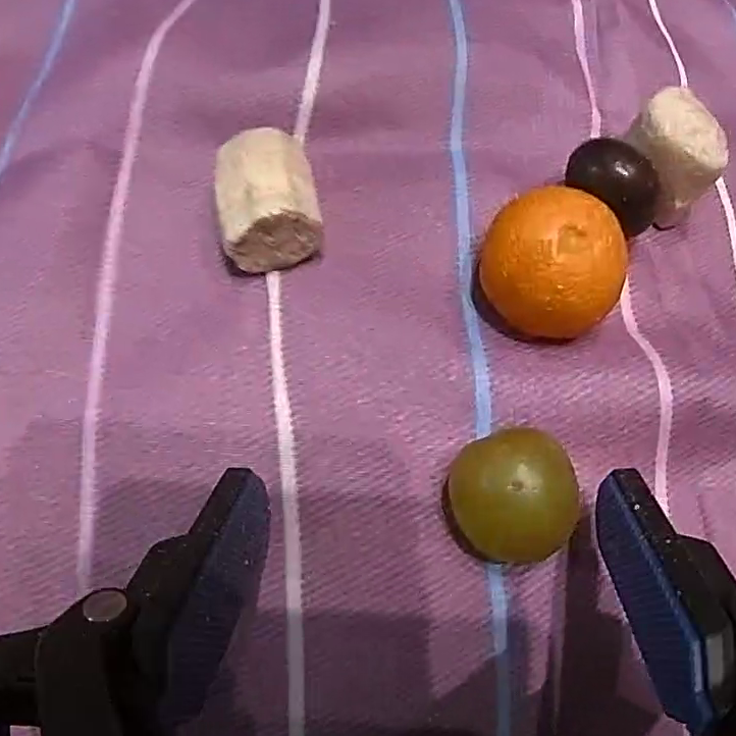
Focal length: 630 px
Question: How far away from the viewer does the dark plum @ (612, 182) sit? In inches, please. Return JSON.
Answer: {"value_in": 5.8}

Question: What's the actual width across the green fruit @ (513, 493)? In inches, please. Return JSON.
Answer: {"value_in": 1.0}

